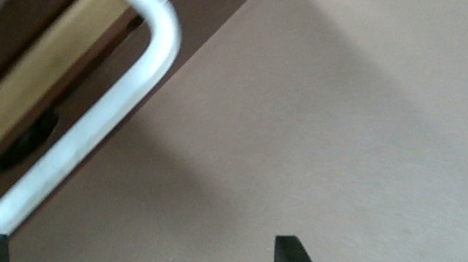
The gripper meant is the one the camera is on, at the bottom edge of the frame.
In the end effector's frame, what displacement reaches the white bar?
Left: 0.039 metres; up: 0.026 metres; back: 0.013 metres
